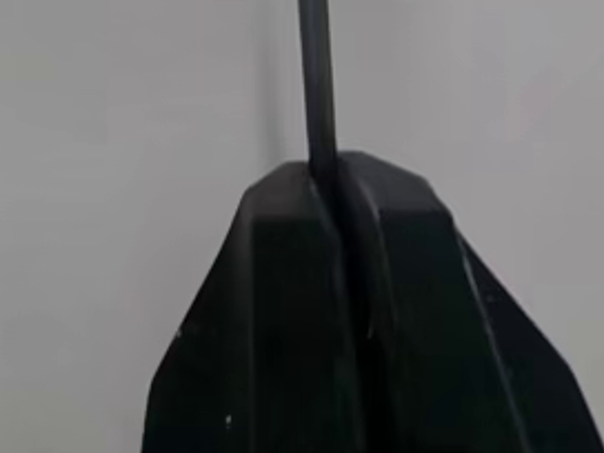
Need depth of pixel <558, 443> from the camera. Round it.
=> 7 centimeters
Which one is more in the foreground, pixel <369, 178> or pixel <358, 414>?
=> pixel <358, 414>
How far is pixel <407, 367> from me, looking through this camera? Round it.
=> 6 centimeters
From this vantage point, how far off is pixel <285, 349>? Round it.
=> 7 centimeters
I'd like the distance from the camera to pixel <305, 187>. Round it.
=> 9 centimeters
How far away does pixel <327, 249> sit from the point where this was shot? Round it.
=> 8 centimeters
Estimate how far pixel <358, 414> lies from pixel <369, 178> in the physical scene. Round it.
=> 3 centimeters
